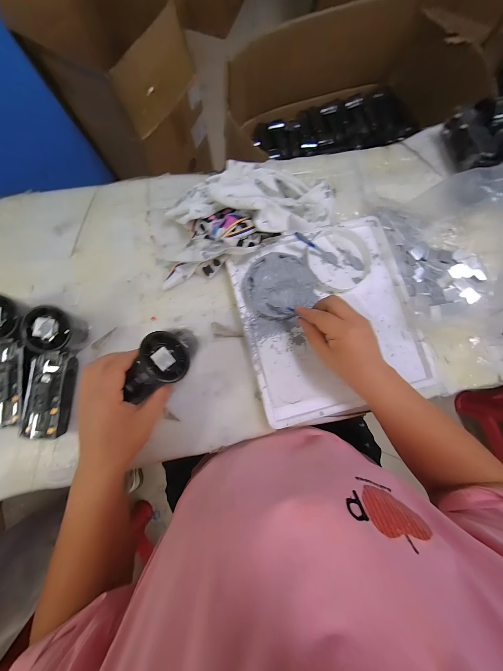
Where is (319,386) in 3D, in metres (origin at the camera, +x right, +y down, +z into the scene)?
(0.096, 0.072, 0.331)

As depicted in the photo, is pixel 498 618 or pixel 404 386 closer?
pixel 498 618

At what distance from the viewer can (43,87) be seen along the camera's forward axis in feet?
2.09

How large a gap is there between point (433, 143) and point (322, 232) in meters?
0.29

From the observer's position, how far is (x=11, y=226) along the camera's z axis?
363 millimetres

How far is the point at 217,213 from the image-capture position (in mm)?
351

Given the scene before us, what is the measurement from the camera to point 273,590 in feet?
0.54

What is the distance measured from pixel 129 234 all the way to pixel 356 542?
0.45m

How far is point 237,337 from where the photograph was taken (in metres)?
0.35

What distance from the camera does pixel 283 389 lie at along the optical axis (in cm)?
33.2

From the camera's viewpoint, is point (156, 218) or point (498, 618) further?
point (156, 218)

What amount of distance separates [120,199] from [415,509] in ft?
1.78

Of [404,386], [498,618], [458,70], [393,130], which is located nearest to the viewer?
[498,618]

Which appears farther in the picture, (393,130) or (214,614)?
(393,130)

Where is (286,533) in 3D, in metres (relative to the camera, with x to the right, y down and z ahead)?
(0.028, 0.161, 0.190)

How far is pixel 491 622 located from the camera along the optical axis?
14.0cm

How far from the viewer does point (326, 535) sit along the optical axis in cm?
18.4

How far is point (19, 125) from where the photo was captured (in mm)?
603

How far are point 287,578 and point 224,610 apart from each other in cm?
4.7

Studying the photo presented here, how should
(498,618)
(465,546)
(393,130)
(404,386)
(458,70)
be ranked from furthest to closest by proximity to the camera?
(393,130)
(458,70)
(404,386)
(465,546)
(498,618)

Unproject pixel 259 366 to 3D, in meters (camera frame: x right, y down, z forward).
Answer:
(0.011, 0.044, 0.331)

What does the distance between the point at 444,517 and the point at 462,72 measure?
3.291ft

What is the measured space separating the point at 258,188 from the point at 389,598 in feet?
1.44
